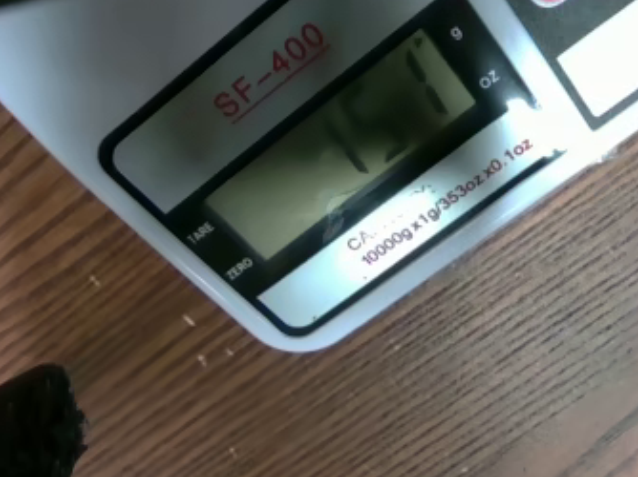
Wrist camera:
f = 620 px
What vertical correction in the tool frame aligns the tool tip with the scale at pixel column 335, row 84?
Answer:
40 millimeters up
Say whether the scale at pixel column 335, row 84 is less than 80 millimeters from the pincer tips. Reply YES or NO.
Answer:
YES
